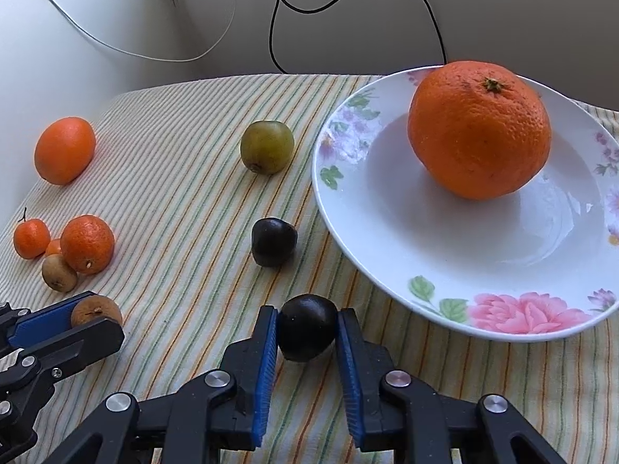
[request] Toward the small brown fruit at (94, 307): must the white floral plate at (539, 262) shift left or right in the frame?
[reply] left
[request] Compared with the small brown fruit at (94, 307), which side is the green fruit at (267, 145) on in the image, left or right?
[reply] right
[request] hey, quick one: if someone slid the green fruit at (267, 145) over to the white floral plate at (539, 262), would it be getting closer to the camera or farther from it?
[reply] closer
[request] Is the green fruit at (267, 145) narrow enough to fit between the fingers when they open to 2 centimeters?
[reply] no
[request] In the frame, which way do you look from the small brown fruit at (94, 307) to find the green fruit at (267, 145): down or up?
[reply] up
